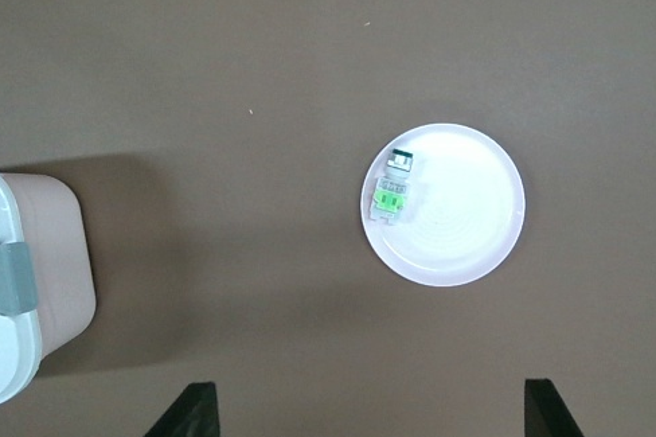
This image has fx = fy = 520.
The straight-line distance between the gripper tips and the plate at (459,225) is 17.6 inches.
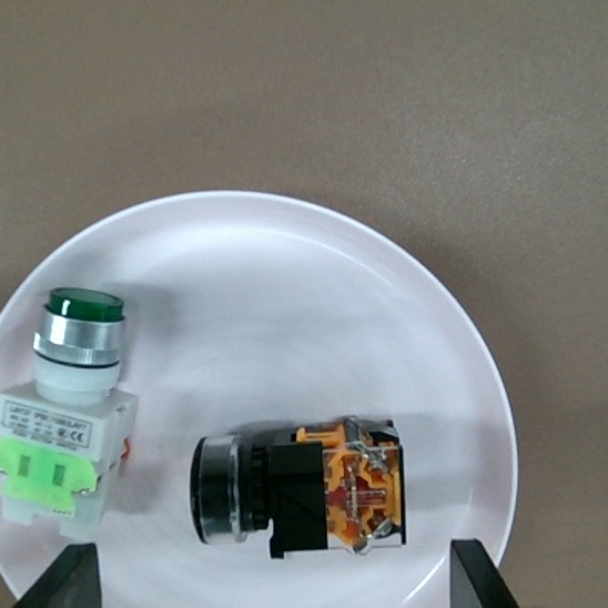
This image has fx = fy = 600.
The straight-line distance between the gripper tips and the plate at (274,309) is 3.1 inches.
